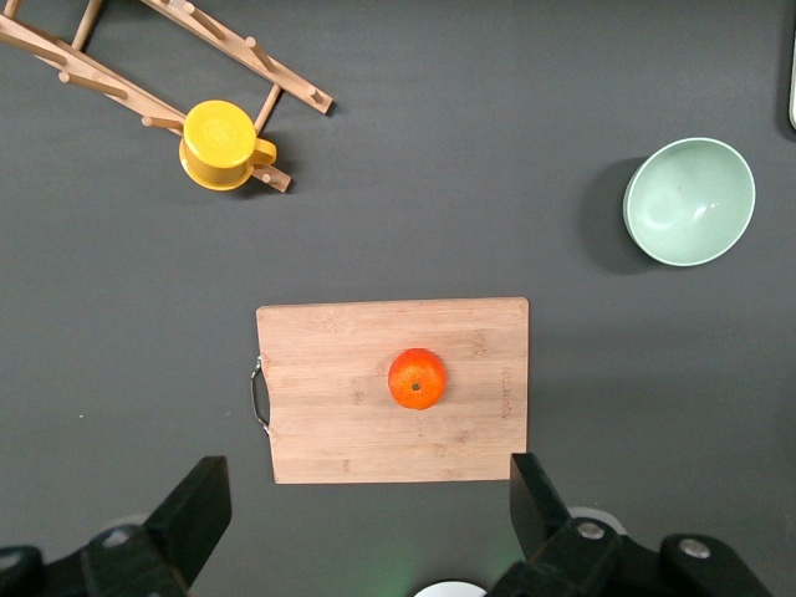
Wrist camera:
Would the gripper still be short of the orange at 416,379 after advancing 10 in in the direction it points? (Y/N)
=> Y.
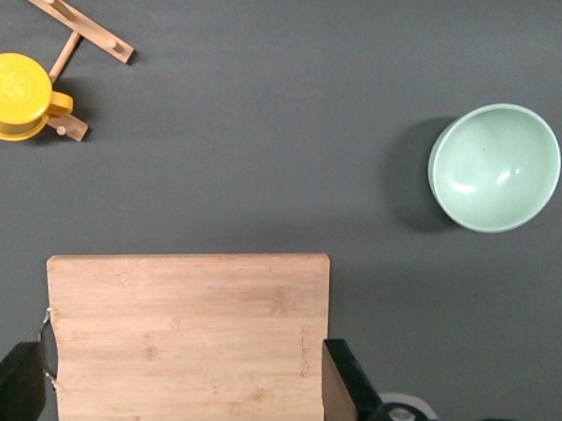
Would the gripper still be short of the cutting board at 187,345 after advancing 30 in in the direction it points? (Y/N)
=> N.
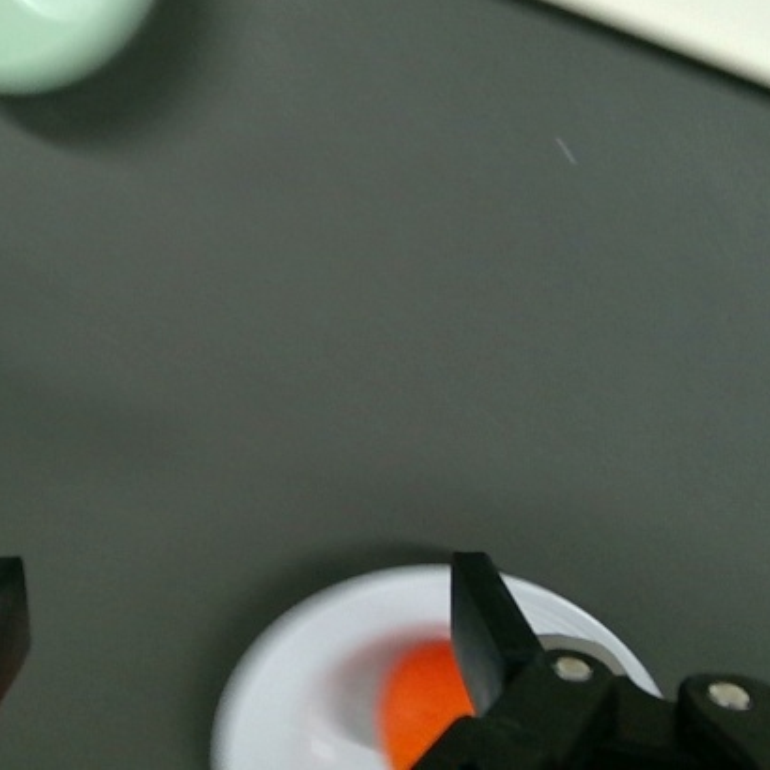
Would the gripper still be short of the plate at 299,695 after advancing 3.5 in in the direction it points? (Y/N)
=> Y.
